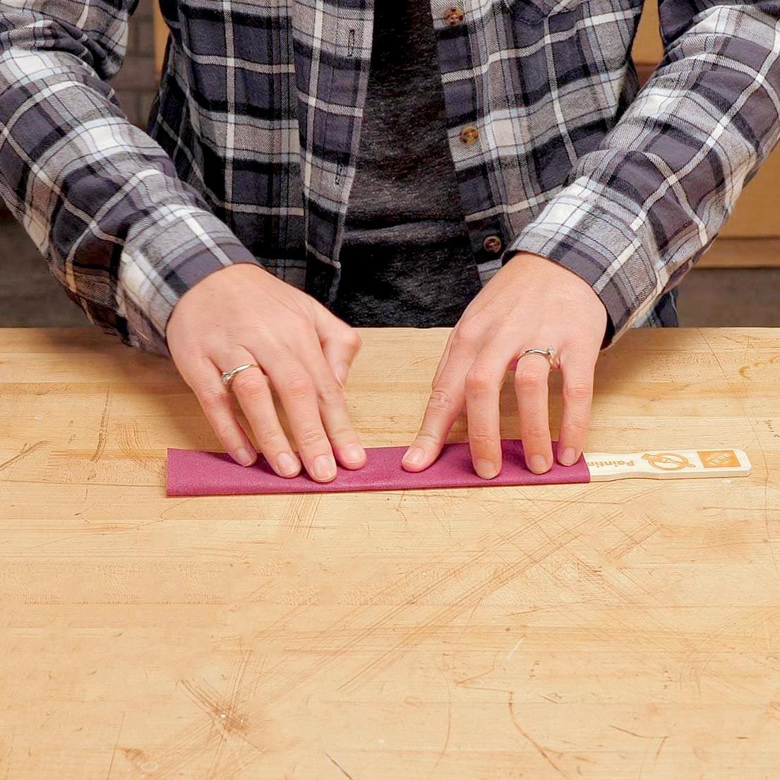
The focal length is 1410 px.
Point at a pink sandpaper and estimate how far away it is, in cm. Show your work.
Location: (358, 480)
Edges: (168, 476), (586, 470)
Span in pixels = sqrt((586 - 168)**2 + (476 - 470)**2) = 418 px
Actual span ~ 27.3 cm
Distance from the camera = focal length * actual span / span in pixels = 1410 * 27.3 / 418 = 92.1 cm
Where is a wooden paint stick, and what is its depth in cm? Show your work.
Location: (668, 465)
Edges: (587, 466), (750, 462)
Span in pixels = sqrt((750 - 587)**2 + (466 - 462)**2) = 163 px
Actual span ~ 10.7 cm
Distance from the camera = focal length * actual span / span in pixels = 1410 * 10.7 / 163 = 92.6 cm
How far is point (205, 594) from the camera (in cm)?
82.4
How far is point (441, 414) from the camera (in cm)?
94.5
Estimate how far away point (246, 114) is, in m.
1.15
